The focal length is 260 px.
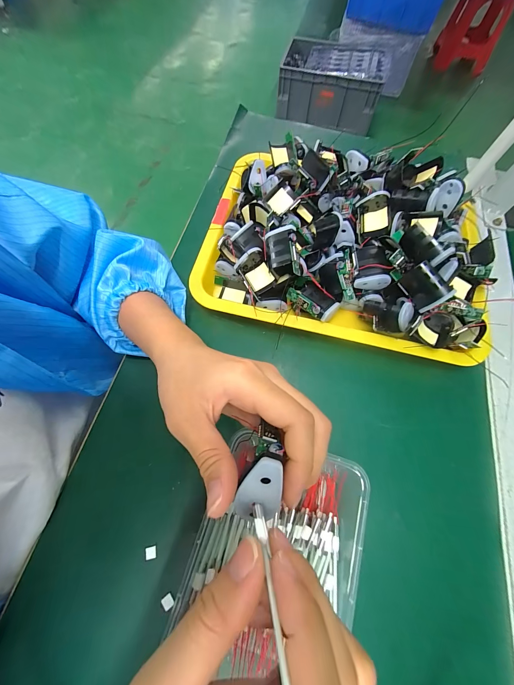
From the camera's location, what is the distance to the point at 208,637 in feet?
0.31

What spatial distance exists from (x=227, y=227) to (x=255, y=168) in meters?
0.08

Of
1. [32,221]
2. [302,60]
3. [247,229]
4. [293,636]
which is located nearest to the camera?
[293,636]

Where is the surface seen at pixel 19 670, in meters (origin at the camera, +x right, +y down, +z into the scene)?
(-0.176, 0.244, 0.195)

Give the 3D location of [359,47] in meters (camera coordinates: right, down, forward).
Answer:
(0.632, -1.821, 1.613)

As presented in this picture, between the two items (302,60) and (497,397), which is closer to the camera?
(497,397)

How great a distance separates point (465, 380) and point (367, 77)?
6.199ft

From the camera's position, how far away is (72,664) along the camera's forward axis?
0.627ft

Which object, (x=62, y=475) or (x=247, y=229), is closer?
(x=62, y=475)

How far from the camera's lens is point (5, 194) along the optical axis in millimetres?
198

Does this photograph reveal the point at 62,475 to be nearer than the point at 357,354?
Yes

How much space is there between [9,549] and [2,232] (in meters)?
0.25

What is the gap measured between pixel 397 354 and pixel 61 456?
0.35 metres

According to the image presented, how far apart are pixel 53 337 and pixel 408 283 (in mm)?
338

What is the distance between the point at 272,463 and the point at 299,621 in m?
0.05

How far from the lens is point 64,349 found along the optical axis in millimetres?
244

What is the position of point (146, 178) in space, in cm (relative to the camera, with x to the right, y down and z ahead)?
(-68.2, -101.1, 161.7)

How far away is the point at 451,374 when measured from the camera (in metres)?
0.29

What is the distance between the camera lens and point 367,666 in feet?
0.33

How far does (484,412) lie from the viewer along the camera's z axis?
10.90 inches

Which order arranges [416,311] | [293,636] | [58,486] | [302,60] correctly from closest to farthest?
[293,636] → [58,486] → [416,311] → [302,60]

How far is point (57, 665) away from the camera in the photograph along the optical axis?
19.3cm

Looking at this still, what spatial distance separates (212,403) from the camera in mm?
153
